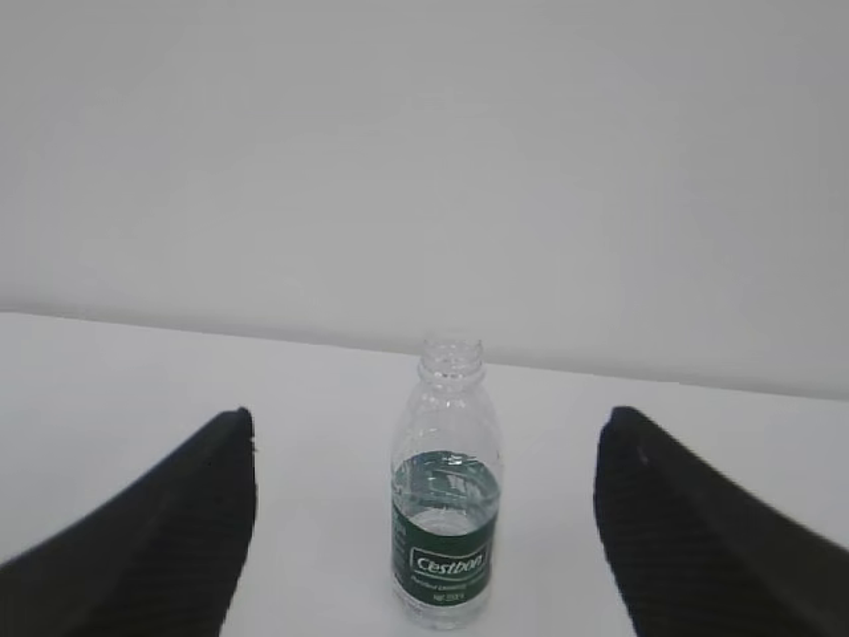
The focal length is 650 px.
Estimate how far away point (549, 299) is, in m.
0.587
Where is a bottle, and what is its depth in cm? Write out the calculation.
Position in the image: (446, 530)
Edge pixels: (390, 483), (500, 483)
Span in pixels = 500 − 390 = 110 px
True span ≈ 5.6 cm
Depth = focal length × true span ÷ span in pixels = 650 × 5.6 ÷ 110 = 33.1 cm
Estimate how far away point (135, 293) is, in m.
0.656
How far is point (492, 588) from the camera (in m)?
0.391
